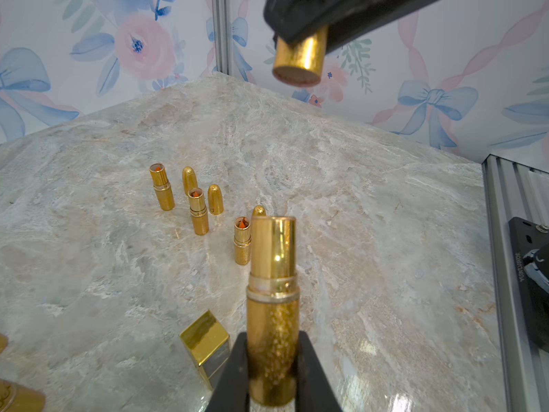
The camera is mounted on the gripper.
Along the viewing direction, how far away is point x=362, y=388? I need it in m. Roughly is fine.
0.20

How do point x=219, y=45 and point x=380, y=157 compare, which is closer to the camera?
point x=380, y=157

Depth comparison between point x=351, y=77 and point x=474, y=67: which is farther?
point x=351, y=77

